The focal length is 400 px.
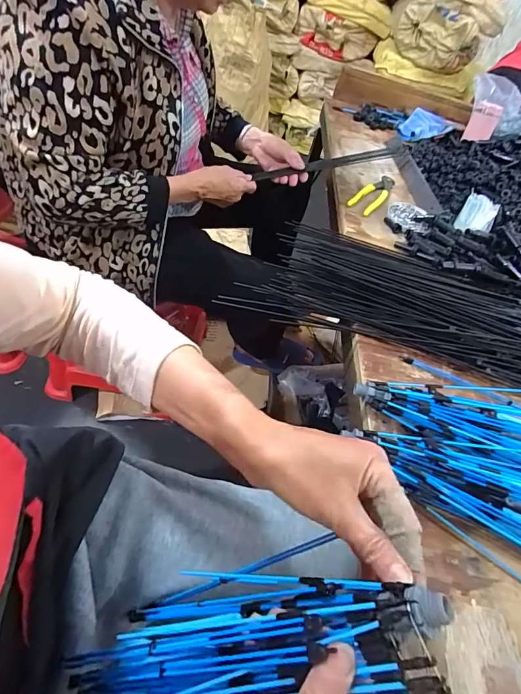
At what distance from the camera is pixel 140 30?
1.675 feet

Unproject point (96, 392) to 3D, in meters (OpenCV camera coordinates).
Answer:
(-0.450, 0.117, 1.142)

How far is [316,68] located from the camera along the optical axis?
1847 mm

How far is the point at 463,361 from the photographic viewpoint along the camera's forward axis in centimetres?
50.4

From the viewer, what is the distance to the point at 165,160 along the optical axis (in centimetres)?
64.9

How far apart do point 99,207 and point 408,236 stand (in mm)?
507

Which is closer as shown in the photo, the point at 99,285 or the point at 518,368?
the point at 99,285

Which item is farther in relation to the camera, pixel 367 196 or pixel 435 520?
pixel 367 196

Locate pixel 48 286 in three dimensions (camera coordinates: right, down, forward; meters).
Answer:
(-0.170, -0.051, 0.324)

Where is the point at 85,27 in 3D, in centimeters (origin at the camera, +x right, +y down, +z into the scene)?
(-21.6, -39.9, 46.3)

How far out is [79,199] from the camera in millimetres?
576

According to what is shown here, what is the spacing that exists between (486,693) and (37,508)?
394 mm

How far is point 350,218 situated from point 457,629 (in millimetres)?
561

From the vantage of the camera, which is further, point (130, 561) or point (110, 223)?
point (110, 223)

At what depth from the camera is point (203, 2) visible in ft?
1.842

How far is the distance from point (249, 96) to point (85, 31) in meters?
1.492

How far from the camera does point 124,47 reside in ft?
1.666

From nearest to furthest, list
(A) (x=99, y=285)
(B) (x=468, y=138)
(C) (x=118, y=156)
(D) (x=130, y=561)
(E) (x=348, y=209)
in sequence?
(A) (x=99, y=285)
(D) (x=130, y=561)
(C) (x=118, y=156)
(E) (x=348, y=209)
(B) (x=468, y=138)

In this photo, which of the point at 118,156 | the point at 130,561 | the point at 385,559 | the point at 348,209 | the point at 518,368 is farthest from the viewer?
the point at 348,209

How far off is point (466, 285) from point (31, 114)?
67.1 centimetres

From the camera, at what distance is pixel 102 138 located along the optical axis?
22.27 inches

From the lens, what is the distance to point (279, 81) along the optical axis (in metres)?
1.904

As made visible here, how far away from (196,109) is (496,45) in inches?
85.02
